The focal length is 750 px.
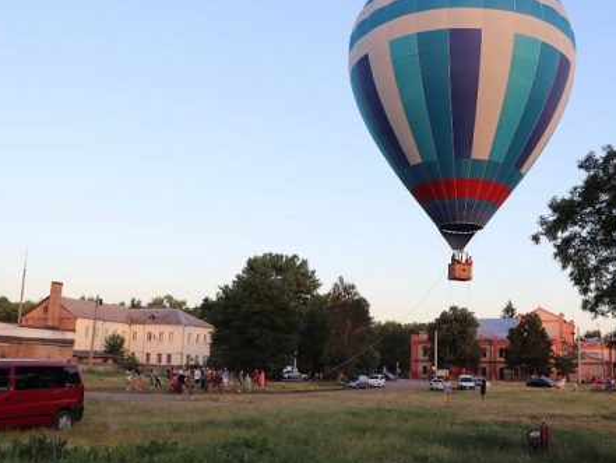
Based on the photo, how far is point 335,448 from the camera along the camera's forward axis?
50.8 feet

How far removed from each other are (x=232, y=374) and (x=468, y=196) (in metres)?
39.3

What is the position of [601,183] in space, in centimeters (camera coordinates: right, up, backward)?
(1049, 170, -2652)

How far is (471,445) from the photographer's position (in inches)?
682

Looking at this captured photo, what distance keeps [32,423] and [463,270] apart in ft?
51.1

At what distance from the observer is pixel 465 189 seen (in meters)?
25.9

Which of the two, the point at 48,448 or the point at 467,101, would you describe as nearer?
the point at 48,448

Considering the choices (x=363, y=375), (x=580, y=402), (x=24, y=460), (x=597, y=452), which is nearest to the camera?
(x=24, y=460)

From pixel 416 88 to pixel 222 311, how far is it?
37.9 metres

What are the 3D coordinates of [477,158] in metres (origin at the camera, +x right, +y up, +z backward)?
(5.83, 2.51, -25.72)

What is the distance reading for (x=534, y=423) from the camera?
2590 centimetres

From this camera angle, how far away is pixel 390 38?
26321 mm

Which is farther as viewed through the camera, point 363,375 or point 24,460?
point 363,375

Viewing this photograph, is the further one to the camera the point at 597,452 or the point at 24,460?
the point at 597,452

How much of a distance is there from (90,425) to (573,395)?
46866 millimetres

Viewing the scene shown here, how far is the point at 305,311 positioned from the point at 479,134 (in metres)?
45.1

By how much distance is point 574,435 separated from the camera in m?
20.4

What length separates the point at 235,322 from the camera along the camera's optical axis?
59478 mm

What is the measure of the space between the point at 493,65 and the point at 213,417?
1482 centimetres

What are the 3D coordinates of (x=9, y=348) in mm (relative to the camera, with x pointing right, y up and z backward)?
(-23621, -9283, -60312)

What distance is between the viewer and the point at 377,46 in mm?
26742

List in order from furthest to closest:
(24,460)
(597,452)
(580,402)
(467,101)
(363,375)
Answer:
(363,375) → (580,402) → (467,101) → (597,452) → (24,460)

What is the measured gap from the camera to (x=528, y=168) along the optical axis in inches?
1079
